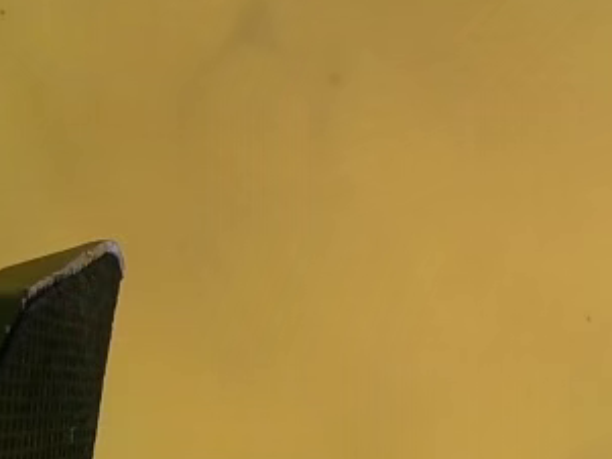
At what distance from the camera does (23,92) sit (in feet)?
0.566

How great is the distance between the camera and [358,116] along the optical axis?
0.182m

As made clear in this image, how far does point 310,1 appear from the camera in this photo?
181 millimetres

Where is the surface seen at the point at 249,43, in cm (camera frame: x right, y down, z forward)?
(-1.3, -4.2, 17.9)

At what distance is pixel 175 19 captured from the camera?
0.582 ft

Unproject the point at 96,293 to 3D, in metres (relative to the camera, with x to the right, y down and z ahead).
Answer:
(-0.025, 0.008, 0.097)

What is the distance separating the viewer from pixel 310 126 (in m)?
0.181

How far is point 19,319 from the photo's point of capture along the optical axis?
0.240ft

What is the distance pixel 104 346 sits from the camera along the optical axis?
100 mm

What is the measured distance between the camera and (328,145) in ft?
0.593

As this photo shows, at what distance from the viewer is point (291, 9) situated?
0.181m
